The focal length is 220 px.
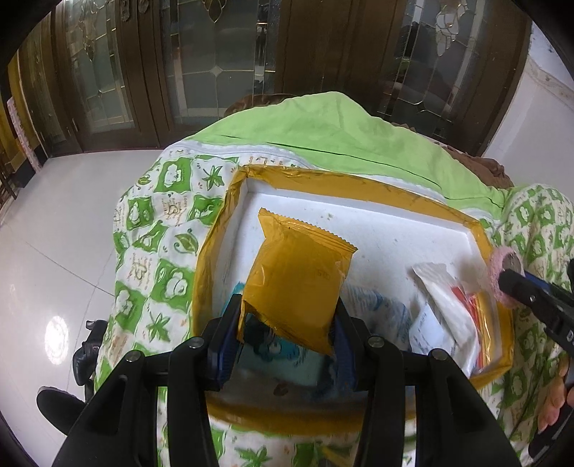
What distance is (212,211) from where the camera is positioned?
0.20 meters

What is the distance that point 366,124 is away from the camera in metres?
0.25

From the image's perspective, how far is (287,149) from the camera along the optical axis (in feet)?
0.72

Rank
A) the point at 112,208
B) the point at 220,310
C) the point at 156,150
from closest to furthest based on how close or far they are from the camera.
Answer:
1. the point at 220,310
2. the point at 112,208
3. the point at 156,150

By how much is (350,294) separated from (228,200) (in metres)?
0.12

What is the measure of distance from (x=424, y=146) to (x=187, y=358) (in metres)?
0.37

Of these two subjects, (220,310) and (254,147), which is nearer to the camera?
(220,310)

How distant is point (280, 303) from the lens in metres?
0.09

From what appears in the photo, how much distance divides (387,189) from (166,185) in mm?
221

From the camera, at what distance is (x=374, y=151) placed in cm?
23.6

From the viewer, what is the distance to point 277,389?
0.13m

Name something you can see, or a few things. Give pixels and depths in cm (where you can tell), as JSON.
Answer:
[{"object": "white floor", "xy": [65, 216]}, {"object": "yellow foil packet", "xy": [298, 280], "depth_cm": 10.2}]

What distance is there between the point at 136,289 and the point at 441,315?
0.876 feet

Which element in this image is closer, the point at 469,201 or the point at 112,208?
the point at 469,201

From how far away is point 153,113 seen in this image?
2.743 ft

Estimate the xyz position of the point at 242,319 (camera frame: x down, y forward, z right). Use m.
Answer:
(0.035, 0.092, -0.019)

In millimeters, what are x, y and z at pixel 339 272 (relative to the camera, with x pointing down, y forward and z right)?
(17, 115, 28)

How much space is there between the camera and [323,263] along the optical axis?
112 millimetres
